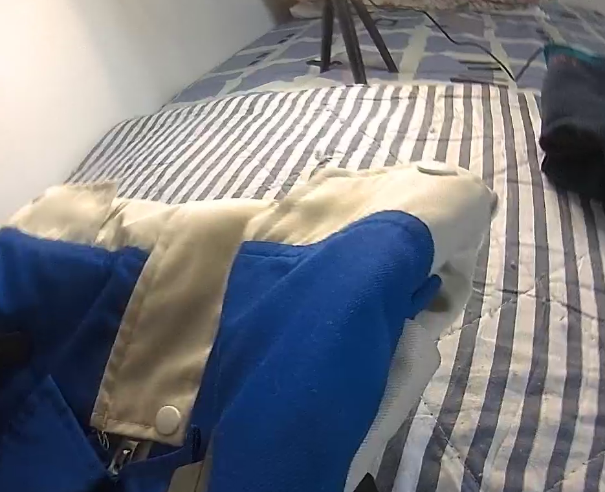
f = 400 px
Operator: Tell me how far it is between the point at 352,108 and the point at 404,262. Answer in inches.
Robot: 15.1
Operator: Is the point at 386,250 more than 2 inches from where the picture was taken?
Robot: Yes
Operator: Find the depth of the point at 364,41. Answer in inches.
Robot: 26.2
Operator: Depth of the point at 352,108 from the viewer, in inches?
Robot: 17.4
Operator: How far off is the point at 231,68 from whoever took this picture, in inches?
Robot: 29.2
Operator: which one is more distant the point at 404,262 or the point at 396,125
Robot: point at 396,125
